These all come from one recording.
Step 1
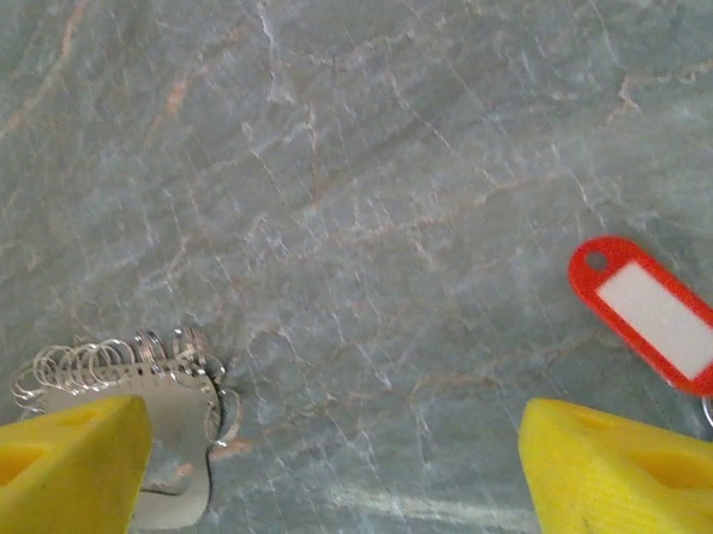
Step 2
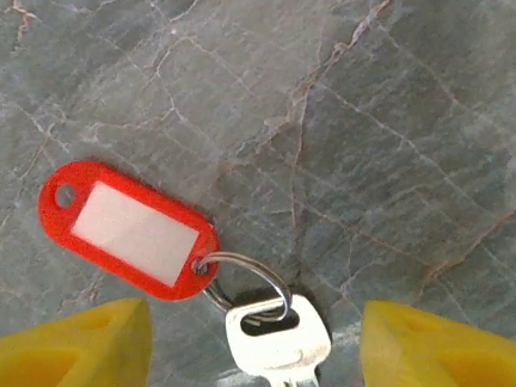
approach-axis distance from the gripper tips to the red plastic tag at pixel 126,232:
24 mm
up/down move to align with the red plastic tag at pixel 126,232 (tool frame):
up by 4 mm
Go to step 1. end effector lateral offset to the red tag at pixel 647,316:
right by 83 mm
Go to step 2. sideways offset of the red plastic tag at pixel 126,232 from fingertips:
left by 32 mm
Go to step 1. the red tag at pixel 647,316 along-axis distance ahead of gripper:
34 mm
